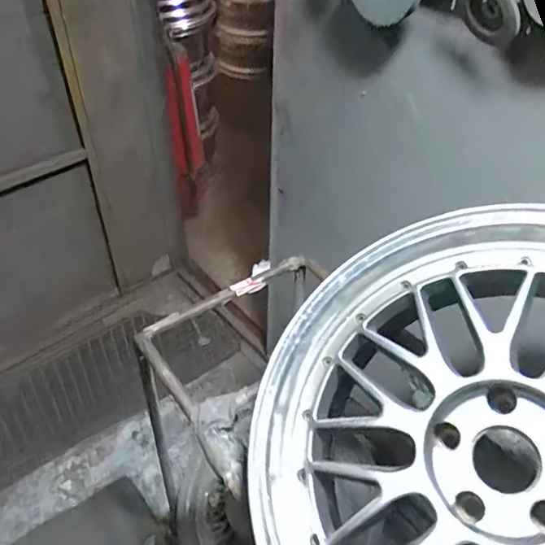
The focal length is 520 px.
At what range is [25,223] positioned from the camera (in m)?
1.583

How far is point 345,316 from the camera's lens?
631mm

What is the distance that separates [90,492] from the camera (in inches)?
51.41

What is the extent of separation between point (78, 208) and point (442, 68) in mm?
1163

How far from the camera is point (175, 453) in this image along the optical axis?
4.609ft

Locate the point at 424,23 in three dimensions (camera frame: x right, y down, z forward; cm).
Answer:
(21.9, -35.9, 74.8)

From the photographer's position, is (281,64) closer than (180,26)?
Yes

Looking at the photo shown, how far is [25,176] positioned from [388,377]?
112.4 cm

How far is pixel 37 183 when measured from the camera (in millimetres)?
1421

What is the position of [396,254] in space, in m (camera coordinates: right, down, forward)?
(0.145, -0.021, 0.610)

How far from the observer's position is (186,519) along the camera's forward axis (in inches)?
41.77

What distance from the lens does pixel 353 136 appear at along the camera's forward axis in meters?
1.013

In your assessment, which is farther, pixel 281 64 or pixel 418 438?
pixel 281 64

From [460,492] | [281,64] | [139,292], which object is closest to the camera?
[460,492]

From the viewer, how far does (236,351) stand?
161.6 cm

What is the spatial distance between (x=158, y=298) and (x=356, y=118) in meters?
1.029

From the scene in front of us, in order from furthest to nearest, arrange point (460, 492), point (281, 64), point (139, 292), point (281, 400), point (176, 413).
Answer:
point (139, 292), point (176, 413), point (281, 64), point (281, 400), point (460, 492)

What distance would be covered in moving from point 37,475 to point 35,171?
0.784 meters

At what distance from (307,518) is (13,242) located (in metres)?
1.419

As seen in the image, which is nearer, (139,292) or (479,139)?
(479,139)

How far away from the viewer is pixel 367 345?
770 millimetres

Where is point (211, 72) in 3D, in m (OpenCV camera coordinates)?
(-0.229, -0.744, 1.930)

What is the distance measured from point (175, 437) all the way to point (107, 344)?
358mm
